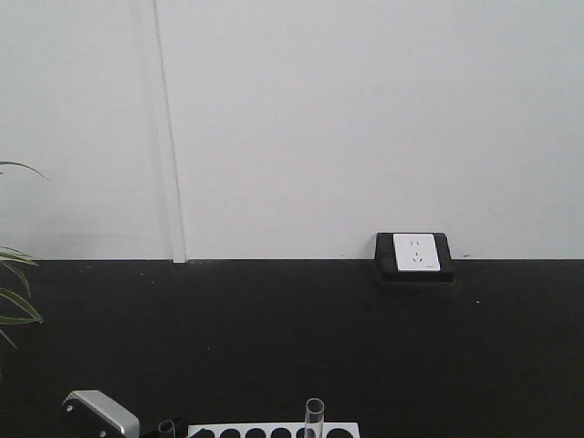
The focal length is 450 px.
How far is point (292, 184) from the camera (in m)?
0.938
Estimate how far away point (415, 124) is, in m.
0.877
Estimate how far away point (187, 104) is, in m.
0.862
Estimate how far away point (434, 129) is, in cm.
88.5
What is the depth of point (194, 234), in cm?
98.2
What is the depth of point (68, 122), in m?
0.883
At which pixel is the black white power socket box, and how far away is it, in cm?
(400, 257), 92.5 cm
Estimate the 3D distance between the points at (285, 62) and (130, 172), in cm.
38.8
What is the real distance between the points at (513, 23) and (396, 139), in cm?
28.4
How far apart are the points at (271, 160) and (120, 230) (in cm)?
37.1
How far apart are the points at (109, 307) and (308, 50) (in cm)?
61.0
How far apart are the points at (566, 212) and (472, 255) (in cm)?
21.0
